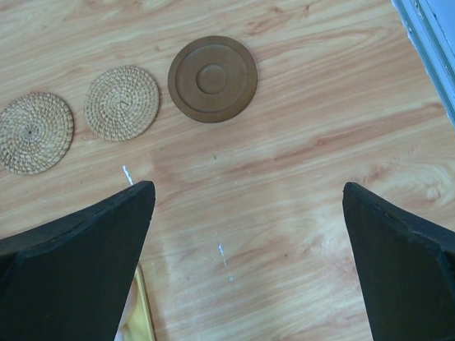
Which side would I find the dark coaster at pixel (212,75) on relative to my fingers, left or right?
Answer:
left
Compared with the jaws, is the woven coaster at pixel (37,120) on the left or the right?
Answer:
left
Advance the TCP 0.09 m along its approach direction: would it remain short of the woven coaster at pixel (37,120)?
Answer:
yes
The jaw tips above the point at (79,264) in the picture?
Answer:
yes
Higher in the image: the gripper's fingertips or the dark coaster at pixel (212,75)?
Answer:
the dark coaster at pixel (212,75)
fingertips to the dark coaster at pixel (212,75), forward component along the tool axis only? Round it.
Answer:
about 24 cm
